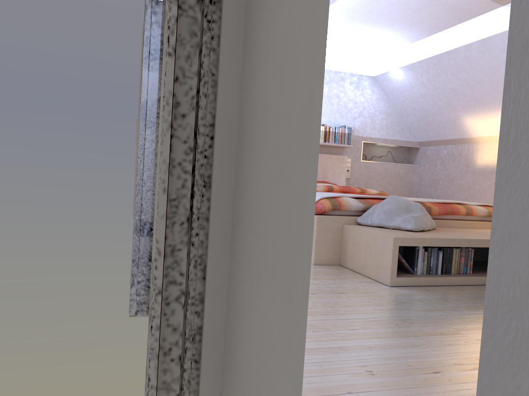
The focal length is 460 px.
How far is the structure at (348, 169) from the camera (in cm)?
674.1
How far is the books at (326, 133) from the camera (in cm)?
646.9
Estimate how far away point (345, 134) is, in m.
6.495
